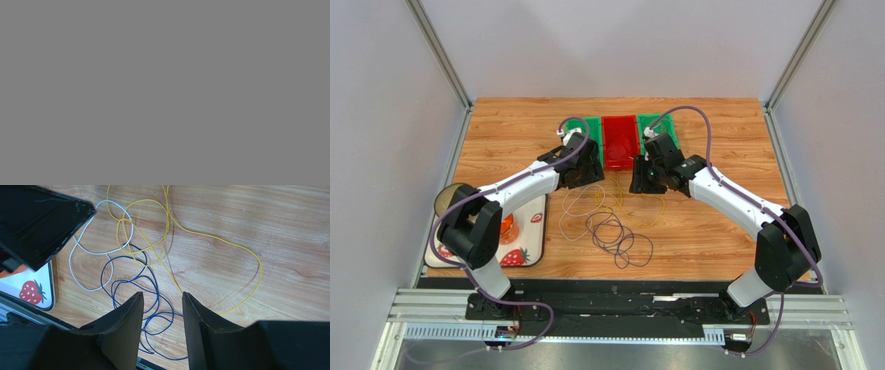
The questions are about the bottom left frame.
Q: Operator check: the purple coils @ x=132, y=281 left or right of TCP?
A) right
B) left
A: B)
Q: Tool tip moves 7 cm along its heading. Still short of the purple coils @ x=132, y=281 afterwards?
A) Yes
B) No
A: A)
